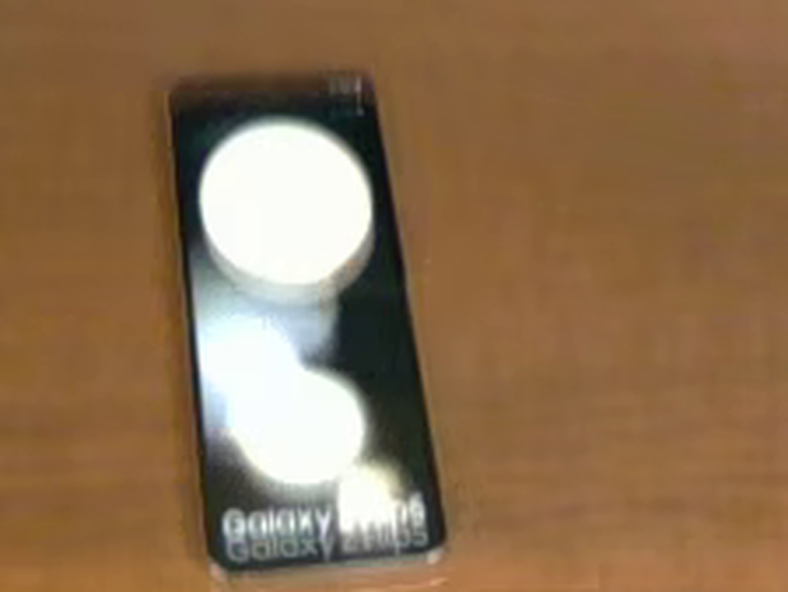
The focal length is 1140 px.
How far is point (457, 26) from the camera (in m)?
0.406
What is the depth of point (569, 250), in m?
0.375
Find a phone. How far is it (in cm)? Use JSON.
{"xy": [320, 485], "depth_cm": 33.1}
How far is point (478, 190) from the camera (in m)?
0.380
